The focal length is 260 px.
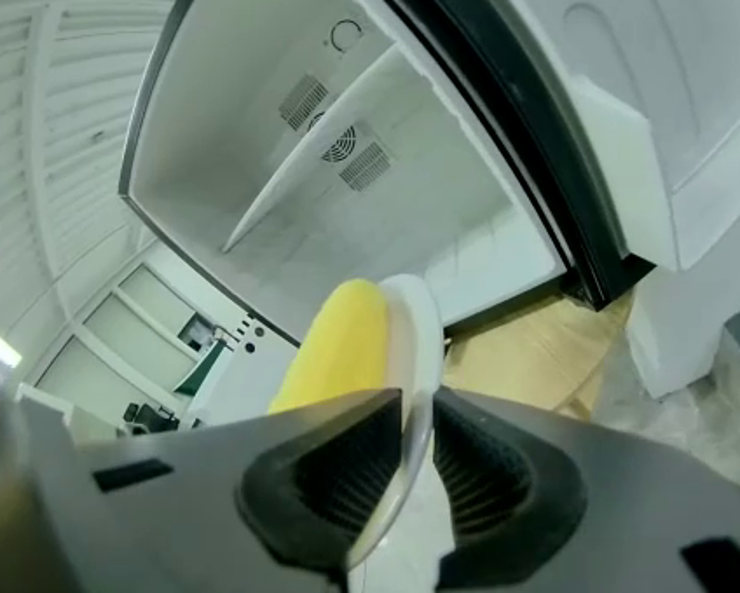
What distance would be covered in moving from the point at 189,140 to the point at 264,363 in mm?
2645

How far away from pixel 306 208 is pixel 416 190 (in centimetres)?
21.8

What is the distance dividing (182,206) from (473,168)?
1.463ft

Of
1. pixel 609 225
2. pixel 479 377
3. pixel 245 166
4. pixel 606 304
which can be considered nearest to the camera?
pixel 609 225

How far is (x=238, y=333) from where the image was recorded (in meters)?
2.614

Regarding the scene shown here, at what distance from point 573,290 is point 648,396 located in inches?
30.08

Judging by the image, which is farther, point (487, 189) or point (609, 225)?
point (487, 189)

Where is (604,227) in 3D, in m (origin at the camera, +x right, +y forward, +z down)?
(0.167, 0.139, -0.047)

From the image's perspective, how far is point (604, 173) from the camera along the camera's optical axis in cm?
11.5

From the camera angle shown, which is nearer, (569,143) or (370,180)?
(569,143)

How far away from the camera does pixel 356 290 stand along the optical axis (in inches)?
6.04

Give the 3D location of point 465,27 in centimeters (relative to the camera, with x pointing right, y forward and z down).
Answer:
(4.2, 8.7, -13.5)

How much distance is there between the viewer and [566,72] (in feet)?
0.277

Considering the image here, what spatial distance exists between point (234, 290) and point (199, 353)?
5643mm

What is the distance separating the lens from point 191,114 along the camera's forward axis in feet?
0.882

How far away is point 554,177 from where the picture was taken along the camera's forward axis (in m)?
0.123

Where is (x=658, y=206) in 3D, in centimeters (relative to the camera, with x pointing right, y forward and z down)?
(15.9, 8.8, -4.7)

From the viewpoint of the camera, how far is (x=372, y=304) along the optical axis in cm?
14.7

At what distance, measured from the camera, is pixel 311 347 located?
14.4 cm

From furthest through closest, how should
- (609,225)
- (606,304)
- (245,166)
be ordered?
(245,166)
(606,304)
(609,225)

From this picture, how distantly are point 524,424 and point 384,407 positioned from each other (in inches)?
2.03

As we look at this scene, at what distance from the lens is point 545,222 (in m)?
0.193

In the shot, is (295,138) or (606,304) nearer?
(606,304)
